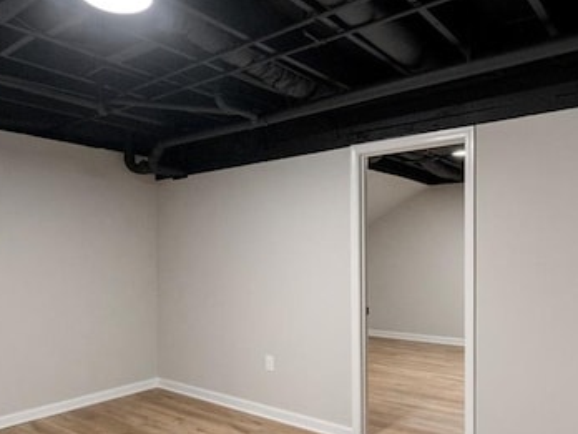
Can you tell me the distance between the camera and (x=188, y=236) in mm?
4488

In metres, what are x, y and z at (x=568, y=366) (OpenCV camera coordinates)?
(1.50, 0.80, 2.35)

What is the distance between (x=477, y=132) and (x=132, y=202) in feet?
10.6

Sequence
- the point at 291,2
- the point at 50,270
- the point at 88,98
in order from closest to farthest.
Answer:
the point at 291,2 < the point at 88,98 < the point at 50,270

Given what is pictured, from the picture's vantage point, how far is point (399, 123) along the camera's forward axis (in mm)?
3059

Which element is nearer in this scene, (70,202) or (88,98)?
(88,98)

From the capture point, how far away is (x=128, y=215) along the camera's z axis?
4612 mm

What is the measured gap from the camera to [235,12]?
218cm

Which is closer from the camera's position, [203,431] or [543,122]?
[543,122]

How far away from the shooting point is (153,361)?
15.3 feet

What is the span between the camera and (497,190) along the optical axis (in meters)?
2.68

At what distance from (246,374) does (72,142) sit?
249cm

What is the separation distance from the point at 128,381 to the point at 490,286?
3.45 metres

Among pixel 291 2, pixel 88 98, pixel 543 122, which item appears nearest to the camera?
pixel 291 2

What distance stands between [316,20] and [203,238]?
8.58 ft

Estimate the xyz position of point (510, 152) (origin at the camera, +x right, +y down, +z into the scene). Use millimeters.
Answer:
(1273, -363, 2647)

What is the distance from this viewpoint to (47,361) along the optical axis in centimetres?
393

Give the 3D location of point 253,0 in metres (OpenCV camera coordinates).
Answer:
(-0.15, -0.95, 2.22)

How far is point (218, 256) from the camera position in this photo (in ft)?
13.8

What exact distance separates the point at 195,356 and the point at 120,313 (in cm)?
82

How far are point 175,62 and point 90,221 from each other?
83.5 inches

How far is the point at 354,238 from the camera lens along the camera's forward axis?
326cm

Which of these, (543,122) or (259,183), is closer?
(543,122)
